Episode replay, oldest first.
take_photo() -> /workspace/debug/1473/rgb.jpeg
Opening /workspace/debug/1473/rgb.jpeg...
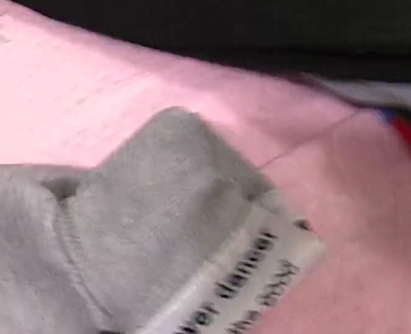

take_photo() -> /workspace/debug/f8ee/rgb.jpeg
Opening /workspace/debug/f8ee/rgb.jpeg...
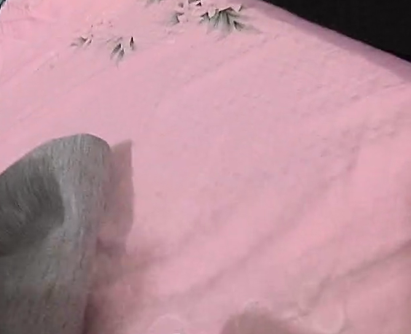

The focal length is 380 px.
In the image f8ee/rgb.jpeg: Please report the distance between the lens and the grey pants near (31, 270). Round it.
About 16 centimeters.
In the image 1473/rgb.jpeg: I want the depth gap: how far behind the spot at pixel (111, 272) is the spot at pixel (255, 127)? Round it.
About 6 centimeters.
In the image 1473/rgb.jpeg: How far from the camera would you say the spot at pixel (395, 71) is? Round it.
About 15 centimeters.
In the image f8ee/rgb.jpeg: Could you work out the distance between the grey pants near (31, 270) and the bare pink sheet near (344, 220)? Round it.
About 15 centimeters.
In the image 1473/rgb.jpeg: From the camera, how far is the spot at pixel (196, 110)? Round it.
About 19 centimeters.
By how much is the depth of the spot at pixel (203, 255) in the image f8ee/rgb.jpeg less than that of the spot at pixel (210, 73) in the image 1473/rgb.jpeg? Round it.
3 centimeters.
